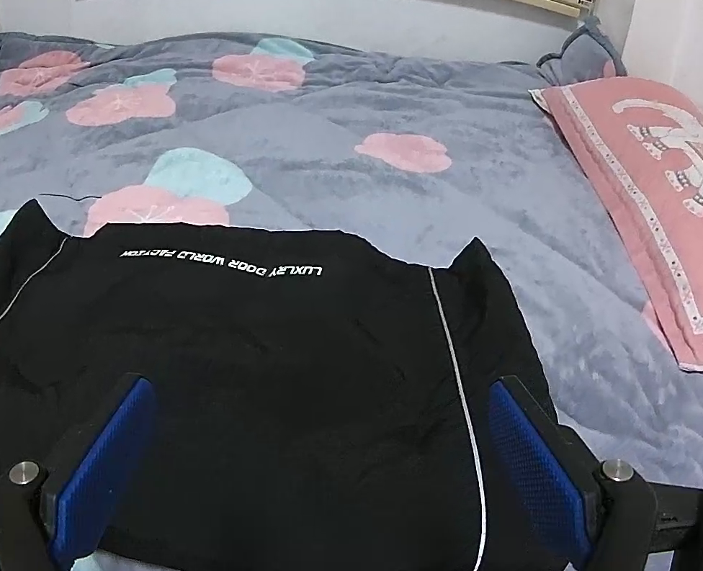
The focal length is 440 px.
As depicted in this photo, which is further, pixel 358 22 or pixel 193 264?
pixel 358 22

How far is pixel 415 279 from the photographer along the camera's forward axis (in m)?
0.39

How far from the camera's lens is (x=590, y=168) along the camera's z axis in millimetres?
671

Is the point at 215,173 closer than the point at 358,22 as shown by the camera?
Yes

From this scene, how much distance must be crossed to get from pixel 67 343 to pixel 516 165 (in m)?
0.68

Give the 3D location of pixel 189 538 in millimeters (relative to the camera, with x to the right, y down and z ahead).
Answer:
(-89, 146, 210)

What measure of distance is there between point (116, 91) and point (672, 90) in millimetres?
1167

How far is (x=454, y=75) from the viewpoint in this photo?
0.90 metres

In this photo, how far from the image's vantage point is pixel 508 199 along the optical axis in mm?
608

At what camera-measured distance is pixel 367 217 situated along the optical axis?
0.55 metres

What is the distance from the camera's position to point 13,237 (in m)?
0.34

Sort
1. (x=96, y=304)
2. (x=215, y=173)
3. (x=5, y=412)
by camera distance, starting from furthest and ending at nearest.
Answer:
(x=215, y=173)
(x=96, y=304)
(x=5, y=412)

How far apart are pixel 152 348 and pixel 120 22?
105.4cm

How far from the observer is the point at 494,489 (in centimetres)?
23.7

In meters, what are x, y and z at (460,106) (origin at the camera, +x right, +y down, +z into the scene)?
(0.223, -0.353, 0.819)

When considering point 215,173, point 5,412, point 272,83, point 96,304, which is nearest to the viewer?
point 5,412

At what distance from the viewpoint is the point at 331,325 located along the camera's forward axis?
31.4 cm

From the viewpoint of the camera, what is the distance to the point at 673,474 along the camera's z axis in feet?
0.99

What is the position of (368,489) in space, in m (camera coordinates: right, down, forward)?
(0.011, 0.120, 0.240)

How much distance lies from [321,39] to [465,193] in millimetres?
632

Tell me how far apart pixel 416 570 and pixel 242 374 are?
163mm

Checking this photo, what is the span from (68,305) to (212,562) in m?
0.22
